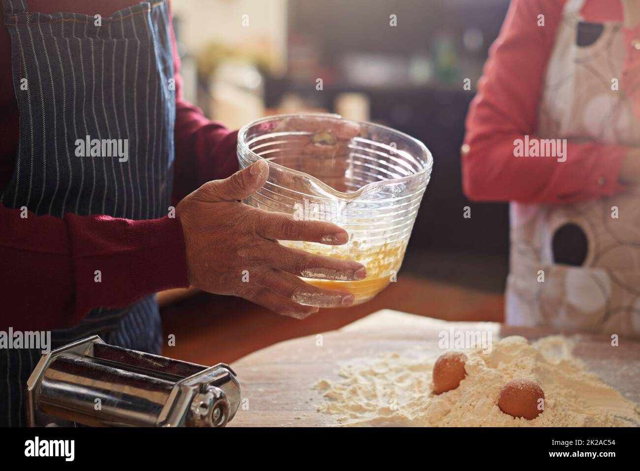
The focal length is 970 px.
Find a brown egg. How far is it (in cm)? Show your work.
Pixel: (521, 398)
Endpoints: (499, 396), (543, 399)
Apparent size = sqrt((543 - 499)^2 + (399 - 396)^2) = 44 px
Physical size: about 4.8 cm
Distance from the camera = focal length * physical size / apparent size = 970 * 4.8 / 44 = 105.8 cm
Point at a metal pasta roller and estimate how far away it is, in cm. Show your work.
Pixel: (127, 389)
Endpoints: (27, 383), (238, 394)
Apparent size = sqrt((238 - 27)^2 + (394 - 383)^2) = 211 px
Physical size: about 18.1 cm
Distance from the camera = focal length * physical size / apparent size = 970 * 18.1 / 211 = 83.2 cm
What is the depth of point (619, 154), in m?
1.40
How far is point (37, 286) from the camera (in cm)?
96.3
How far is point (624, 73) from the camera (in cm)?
144.7
